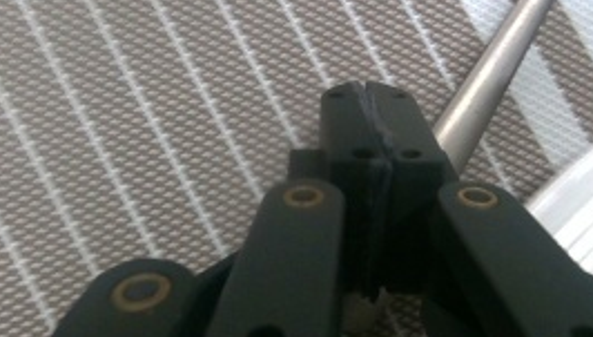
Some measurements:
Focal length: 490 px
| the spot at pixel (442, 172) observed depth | 0.079 metres |
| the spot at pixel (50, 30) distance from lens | 0.107 metres |
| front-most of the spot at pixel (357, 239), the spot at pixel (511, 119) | the spot at pixel (357, 239) |
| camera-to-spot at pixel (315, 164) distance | 0.090 metres |
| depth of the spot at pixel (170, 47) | 0.107 metres |
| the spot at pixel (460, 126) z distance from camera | 0.100 metres |
